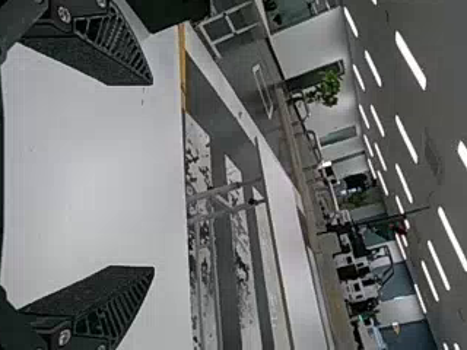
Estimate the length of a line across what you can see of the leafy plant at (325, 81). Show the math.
True size: about 89.8 cm
Endpoints: (321, 102), (328, 70)
Size in pixels = sqrt((328 - 321)^2 + (102 - 70)^2) = 33 px
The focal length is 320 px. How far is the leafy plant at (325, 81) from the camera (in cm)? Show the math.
Depth = focal length * true size / size in pixels = 320 * 89.8 / 33 = 870.8 cm
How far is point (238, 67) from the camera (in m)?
5.073
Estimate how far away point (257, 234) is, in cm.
346.8
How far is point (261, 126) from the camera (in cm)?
544.9
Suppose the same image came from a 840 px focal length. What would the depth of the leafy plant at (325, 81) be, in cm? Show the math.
Depth = focal length * true size / size in pixels = 840 * 89.8 / 33 = 2285.8 cm
